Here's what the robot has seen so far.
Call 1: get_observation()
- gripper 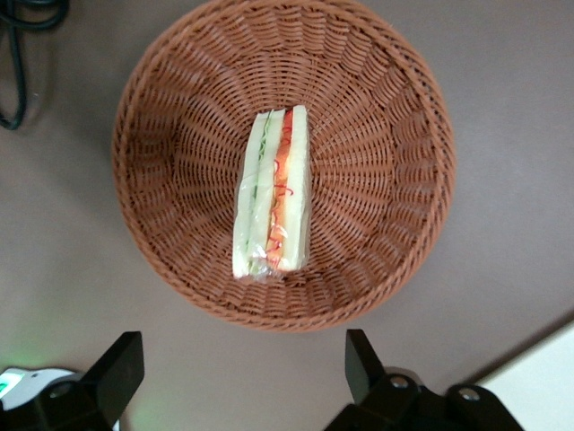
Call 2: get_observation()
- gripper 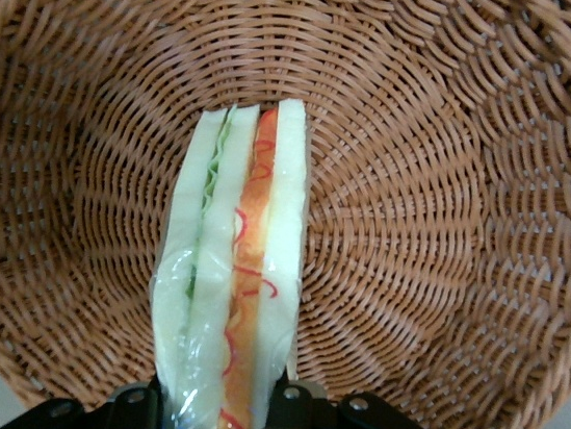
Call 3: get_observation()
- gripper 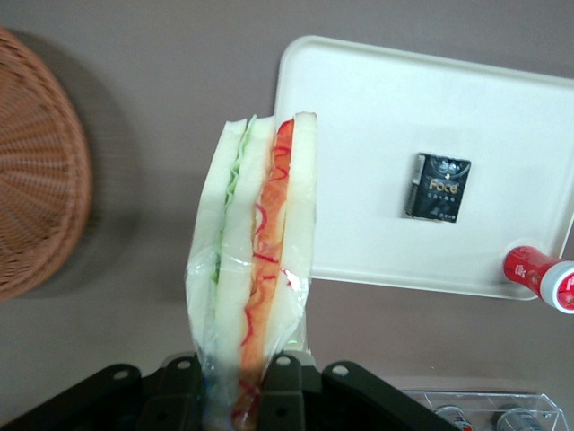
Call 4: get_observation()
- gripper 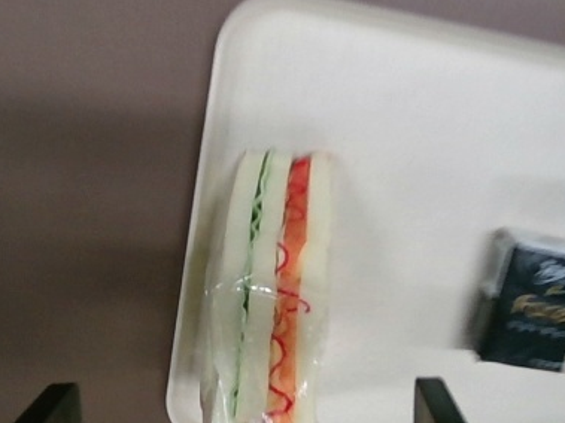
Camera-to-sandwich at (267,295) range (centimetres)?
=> I'd estimate 25.8 cm.
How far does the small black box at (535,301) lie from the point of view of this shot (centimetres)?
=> 31.1 cm, roughly.
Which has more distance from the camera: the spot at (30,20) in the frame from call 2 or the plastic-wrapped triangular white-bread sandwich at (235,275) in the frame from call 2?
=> Farther: the spot at (30,20) in the frame from call 2
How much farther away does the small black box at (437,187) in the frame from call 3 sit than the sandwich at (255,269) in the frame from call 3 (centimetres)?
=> About 25.4 cm further away.
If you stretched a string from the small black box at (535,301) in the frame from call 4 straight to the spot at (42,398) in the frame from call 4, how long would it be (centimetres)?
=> Approximately 26.0 cm.
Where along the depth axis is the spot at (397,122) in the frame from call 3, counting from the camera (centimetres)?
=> 39.3 cm or so.
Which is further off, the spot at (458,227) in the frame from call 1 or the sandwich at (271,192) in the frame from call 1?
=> That would be the spot at (458,227) in the frame from call 1.
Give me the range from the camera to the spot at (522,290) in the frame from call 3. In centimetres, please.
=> Approximately 45.1 cm.
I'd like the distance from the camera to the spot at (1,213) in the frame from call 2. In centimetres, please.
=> Looks like 19.1 cm.
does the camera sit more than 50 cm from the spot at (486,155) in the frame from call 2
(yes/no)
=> No.
